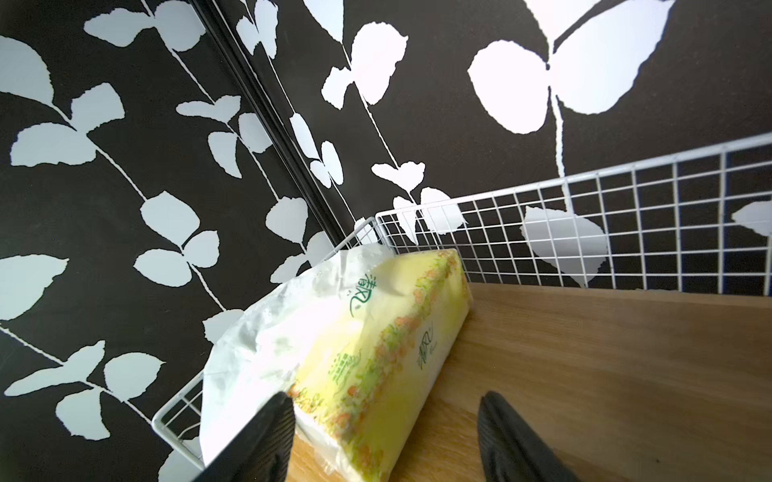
Projected onto the approach axis, the distance from the fingertips to the pale yellow pack at (375,334) comes to 3.8 centimetres.
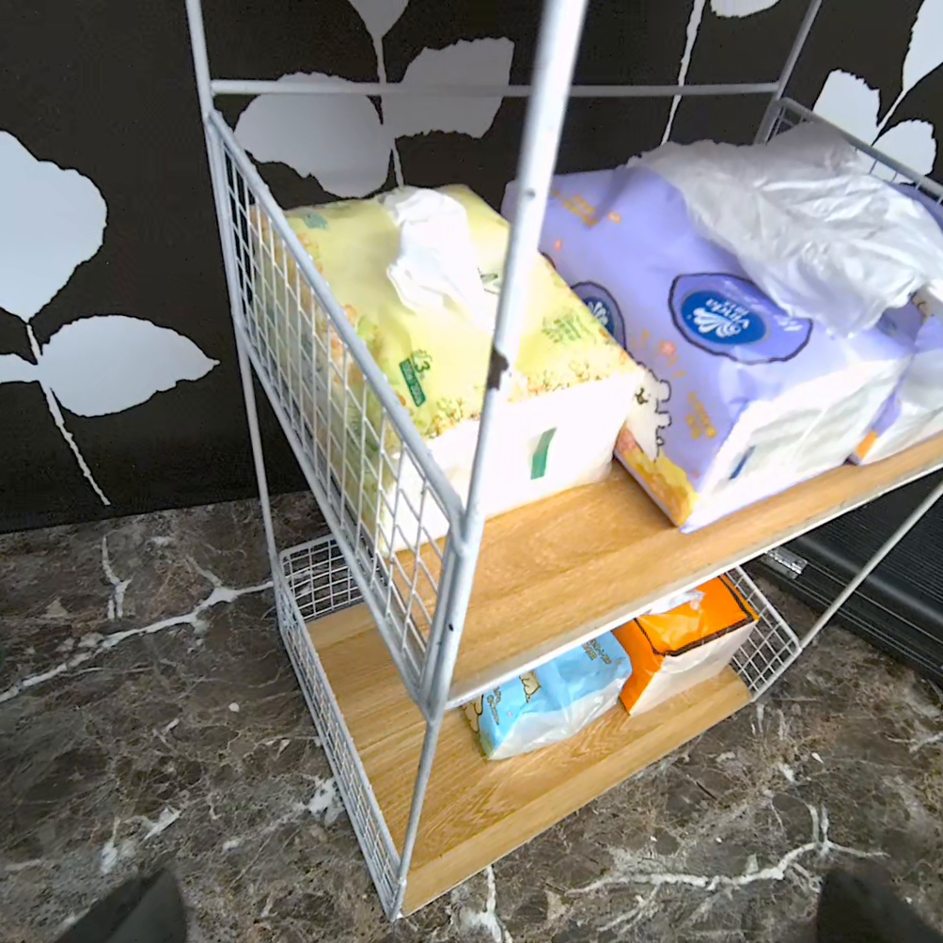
Projected onto the approach axis, the distance from the fingertips to the lavender packs at (699,322) comes to 14.1 centimetres.
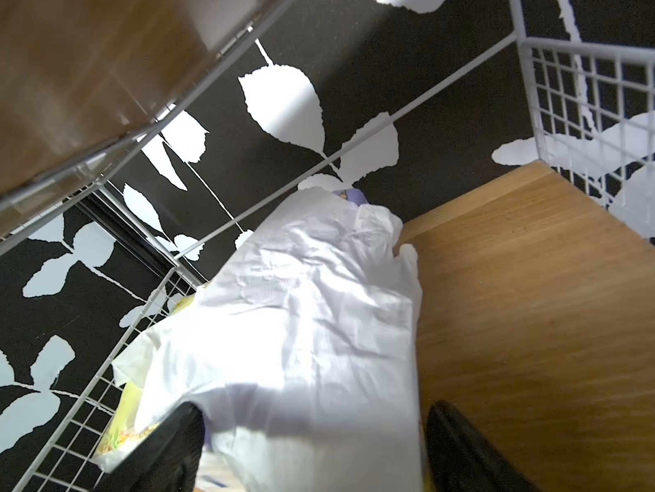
Projected onto the approach axis, the distance from the fingertips to the yellow pack at (123,429) comes to 3.5 centimetres.
